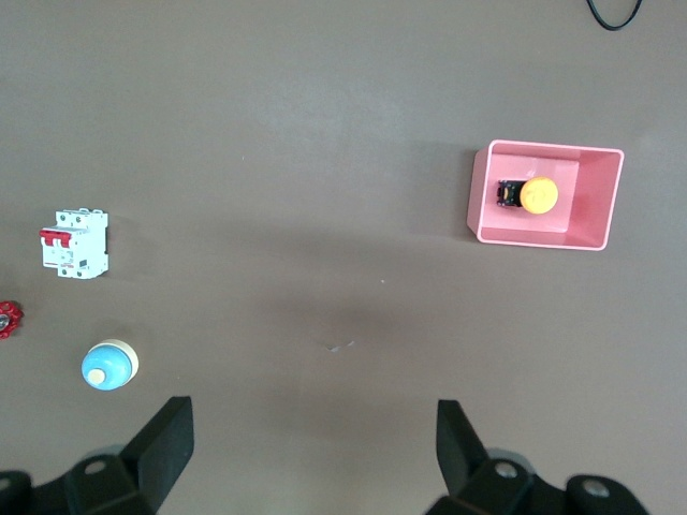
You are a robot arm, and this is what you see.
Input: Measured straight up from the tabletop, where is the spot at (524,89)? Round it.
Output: Its height is 0 cm.
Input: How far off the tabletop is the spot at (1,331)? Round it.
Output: It's 4 cm up.
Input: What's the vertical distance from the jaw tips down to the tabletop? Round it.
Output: I'd estimate 37 cm.
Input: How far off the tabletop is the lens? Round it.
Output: It's 51 cm up.
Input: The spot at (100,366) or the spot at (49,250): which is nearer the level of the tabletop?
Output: The spot at (100,366) is lower.
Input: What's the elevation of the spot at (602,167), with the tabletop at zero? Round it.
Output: It's 4 cm up.
